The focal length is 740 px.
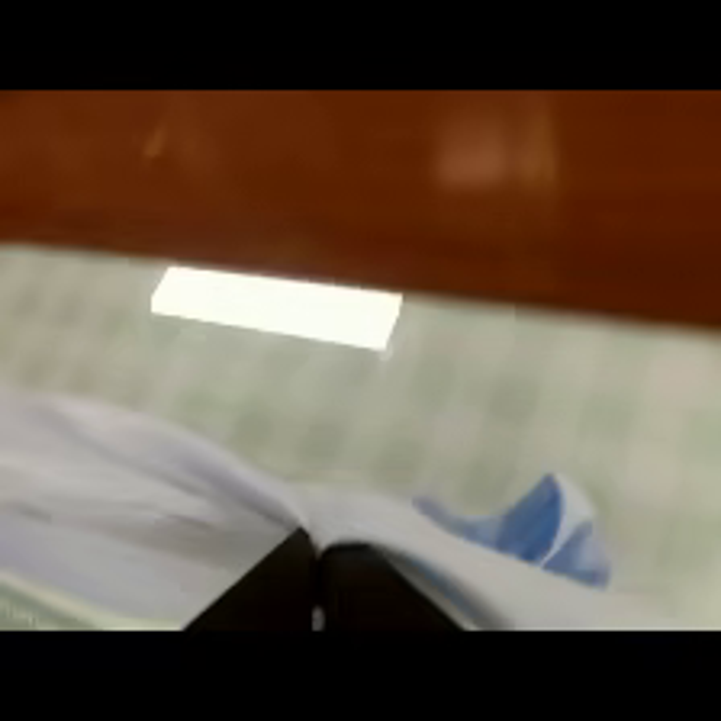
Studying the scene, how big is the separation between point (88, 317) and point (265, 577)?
76.6 centimetres

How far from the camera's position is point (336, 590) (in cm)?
16.5

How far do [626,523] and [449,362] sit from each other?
7.95 inches

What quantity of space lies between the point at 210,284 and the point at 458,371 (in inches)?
12.31

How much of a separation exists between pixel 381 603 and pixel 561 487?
18.68 inches

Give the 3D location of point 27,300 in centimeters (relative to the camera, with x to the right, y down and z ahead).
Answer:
(-35.6, -12.5, 91.9)

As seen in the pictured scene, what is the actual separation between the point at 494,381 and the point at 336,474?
16.0 centimetres

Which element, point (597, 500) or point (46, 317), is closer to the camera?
point (597, 500)

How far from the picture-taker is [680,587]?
0.522 metres

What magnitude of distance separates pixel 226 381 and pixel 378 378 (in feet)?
0.517

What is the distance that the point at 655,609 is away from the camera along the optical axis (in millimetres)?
516

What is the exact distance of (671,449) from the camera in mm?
568

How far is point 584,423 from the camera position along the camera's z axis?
1.962ft

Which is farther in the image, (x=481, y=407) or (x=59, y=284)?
(x=59, y=284)

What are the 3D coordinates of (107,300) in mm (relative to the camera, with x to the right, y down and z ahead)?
(-241, -118, 867)

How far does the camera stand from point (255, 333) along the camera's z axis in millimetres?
758

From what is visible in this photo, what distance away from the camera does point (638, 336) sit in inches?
24.15

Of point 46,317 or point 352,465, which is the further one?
point 46,317

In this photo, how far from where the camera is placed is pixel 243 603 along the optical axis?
141mm

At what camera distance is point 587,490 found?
0.574m

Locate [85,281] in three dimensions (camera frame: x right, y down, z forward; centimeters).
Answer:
(-27.7, -14.6, 89.8)
